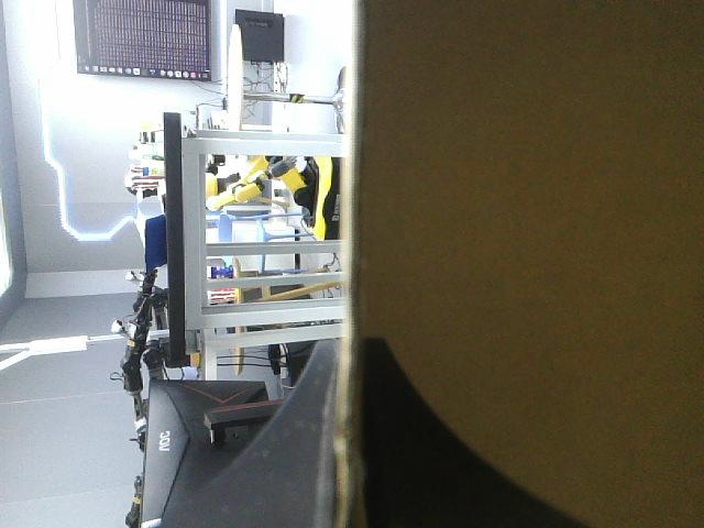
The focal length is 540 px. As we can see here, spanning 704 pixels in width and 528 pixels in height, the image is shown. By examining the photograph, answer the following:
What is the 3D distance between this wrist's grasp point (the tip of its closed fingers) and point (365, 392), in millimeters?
26

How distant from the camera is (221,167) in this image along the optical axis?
135.32 inches

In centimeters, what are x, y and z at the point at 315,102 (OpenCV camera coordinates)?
(-27.1, -112.4, 455.7)

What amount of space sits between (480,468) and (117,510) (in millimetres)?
3463

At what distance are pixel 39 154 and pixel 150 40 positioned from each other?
1.430 meters

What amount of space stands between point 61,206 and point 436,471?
18.545 feet

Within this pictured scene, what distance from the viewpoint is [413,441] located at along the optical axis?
0.077 metres

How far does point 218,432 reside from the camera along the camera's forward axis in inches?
59.77

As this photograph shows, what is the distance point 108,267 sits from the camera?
528.7 centimetres

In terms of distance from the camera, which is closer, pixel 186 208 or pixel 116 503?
pixel 186 208

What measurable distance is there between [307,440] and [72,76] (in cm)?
555.7

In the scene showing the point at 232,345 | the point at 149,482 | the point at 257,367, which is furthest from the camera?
the point at 257,367

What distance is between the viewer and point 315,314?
196.9cm

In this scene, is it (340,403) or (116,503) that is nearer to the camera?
(340,403)

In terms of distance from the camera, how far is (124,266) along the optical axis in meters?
5.329

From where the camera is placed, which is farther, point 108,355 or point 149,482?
point 108,355

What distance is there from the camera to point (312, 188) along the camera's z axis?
146.92 inches

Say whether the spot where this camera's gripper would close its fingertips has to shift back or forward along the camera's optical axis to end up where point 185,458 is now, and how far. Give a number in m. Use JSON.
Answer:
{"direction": "forward", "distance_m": 1.361}

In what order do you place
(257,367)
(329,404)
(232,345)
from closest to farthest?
(329,404)
(232,345)
(257,367)

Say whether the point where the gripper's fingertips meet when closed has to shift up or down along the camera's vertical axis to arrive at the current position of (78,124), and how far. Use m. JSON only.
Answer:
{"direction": "up", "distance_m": 1.045}

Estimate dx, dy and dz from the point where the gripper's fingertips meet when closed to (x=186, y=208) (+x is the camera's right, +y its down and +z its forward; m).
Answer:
(-0.516, -0.122, 1.620)

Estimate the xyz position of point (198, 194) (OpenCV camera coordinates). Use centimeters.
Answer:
(-47.6, -13.7, 174.1)

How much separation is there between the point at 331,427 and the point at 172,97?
549.7cm

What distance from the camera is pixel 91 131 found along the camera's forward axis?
196.96 inches

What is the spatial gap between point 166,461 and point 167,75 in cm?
437.6

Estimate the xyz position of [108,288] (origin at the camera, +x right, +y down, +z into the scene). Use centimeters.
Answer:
(-230.2, 50.1, 527.3)

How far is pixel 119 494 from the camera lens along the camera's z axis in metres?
3.050
